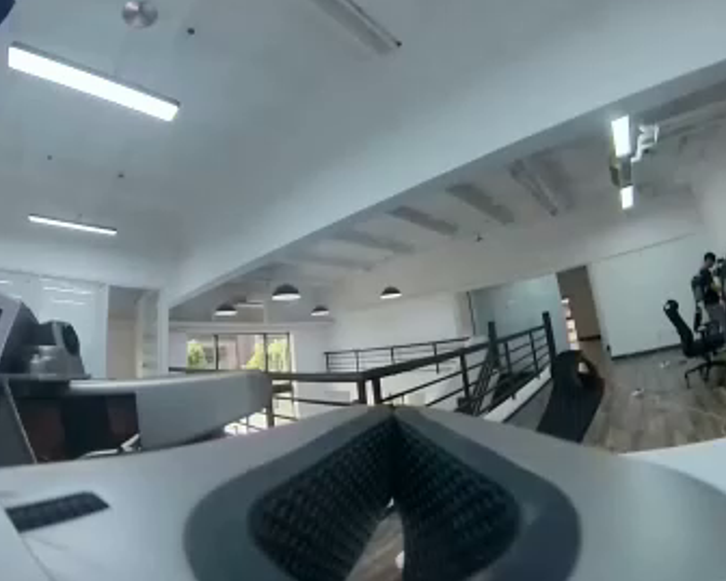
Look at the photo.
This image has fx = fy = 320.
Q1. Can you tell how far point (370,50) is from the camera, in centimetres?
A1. Depth: 190.6 cm.

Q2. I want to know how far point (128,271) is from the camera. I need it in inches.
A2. Somewhere near 177.7 in.

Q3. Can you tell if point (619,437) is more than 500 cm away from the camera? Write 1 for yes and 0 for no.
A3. 0

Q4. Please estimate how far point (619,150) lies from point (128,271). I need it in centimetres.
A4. roughly 658.3 cm

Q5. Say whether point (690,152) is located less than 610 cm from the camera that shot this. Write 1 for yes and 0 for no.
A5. 1

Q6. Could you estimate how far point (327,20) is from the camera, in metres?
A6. 1.619 m from the camera.

